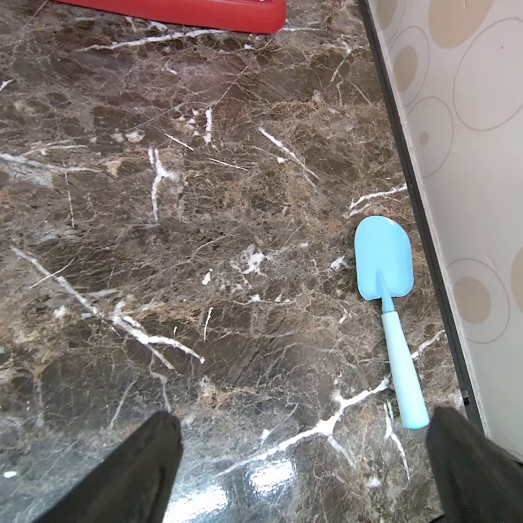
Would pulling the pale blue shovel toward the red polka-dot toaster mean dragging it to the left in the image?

Yes

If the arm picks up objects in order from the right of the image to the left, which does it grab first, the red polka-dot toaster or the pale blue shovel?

The pale blue shovel

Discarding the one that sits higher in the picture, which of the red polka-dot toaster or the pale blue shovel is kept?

The pale blue shovel

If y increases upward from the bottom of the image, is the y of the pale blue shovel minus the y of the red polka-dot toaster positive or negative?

Negative

